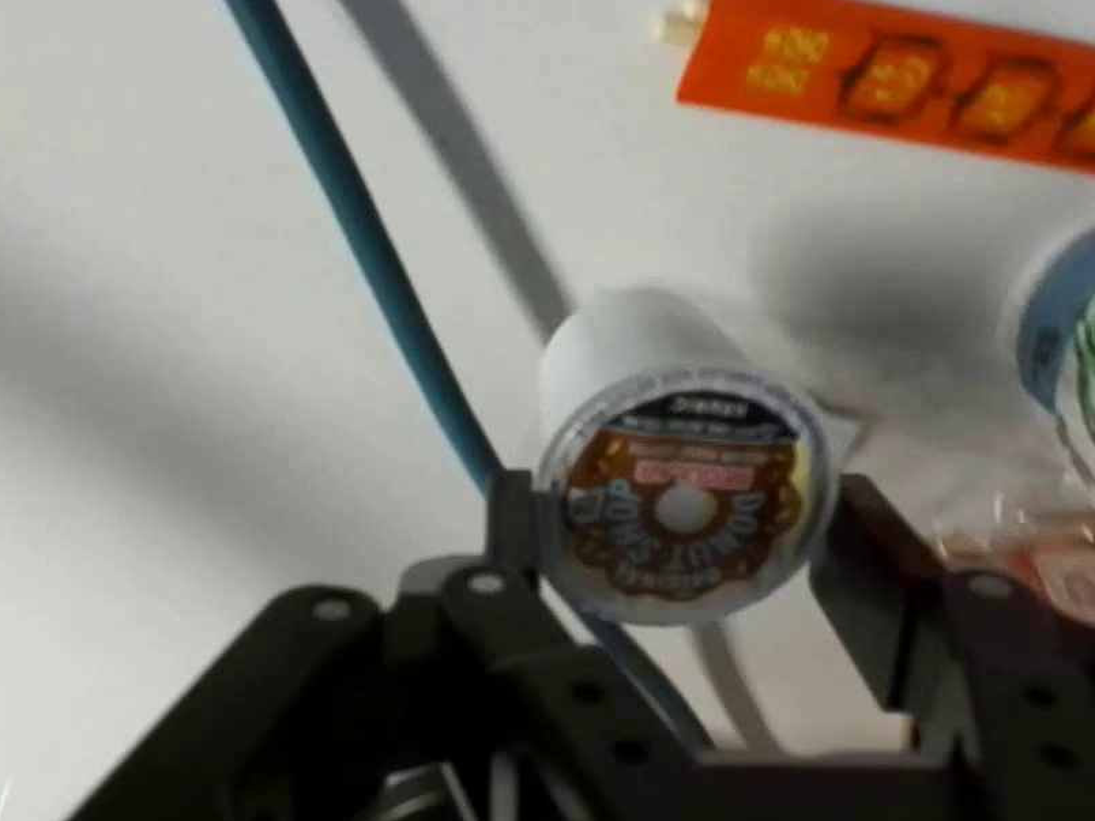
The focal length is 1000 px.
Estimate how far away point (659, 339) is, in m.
0.166
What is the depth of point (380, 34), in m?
0.204
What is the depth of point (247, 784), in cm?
8.9
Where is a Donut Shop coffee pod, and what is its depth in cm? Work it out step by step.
Pixel: (687, 467)
Opposite edges: (545, 452), (833, 463)
Size in the image = √((833 − 545)² + (463 − 452)²) = 288 px
True size ≈ 4.6 cm
Depth = focal length × true size ÷ size in the image = 1000 × 4.6 ÷ 288 = 16.0 cm
